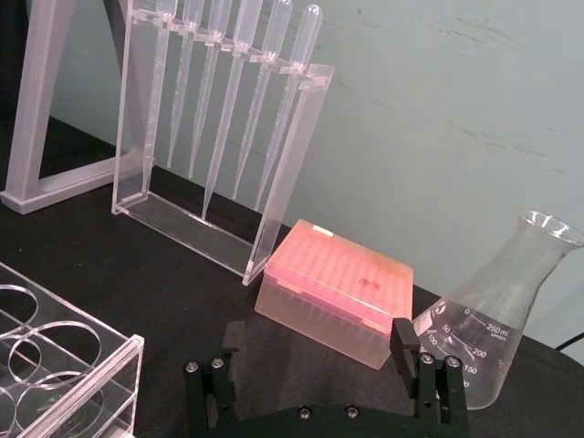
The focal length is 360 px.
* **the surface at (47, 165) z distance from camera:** 15.3in.
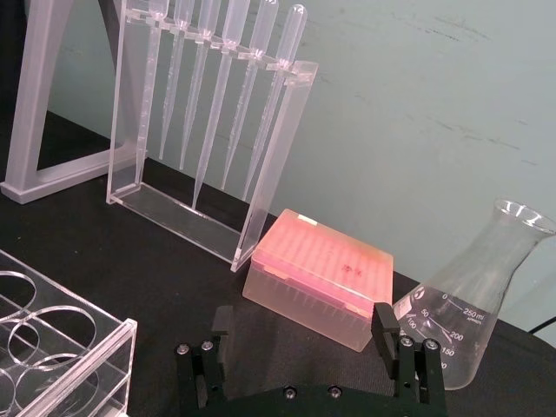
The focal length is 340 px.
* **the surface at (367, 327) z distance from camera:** 10.5in.
